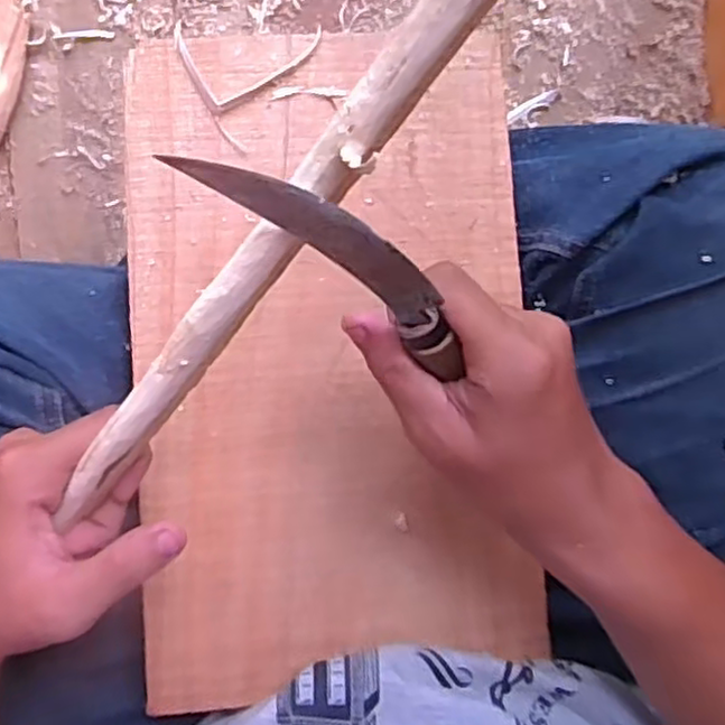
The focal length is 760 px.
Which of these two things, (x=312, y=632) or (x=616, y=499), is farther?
(x=312, y=632)

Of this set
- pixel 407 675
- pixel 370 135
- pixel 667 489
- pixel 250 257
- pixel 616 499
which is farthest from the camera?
pixel 667 489

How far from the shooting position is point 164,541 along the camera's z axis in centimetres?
29.7

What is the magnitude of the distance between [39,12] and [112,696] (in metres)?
0.429

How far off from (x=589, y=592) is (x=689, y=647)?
0.046m

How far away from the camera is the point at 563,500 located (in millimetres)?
309

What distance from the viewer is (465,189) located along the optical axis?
1.301 feet

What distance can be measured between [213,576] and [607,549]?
0.581ft

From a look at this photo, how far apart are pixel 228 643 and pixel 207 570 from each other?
0.116 ft

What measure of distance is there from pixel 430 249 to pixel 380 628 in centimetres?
19.0

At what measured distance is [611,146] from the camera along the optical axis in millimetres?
421

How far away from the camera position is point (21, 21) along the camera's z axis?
469 mm

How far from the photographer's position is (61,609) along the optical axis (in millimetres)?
290

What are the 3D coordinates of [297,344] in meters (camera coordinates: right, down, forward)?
(-0.034, -0.011, 0.377)

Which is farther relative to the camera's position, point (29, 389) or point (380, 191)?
point (380, 191)

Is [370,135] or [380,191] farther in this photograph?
[380,191]

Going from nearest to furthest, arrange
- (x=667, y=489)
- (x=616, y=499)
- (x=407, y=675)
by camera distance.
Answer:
(x=616, y=499) < (x=407, y=675) < (x=667, y=489)

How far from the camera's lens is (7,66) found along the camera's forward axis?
0.474 meters

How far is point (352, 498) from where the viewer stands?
393 mm

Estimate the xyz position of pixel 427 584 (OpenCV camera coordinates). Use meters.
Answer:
(0.029, 0.107, 0.407)

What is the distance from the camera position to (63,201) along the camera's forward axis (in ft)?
1.724

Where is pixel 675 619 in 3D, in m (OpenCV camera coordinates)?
(0.119, 0.097, 0.336)

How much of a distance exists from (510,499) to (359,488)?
106mm
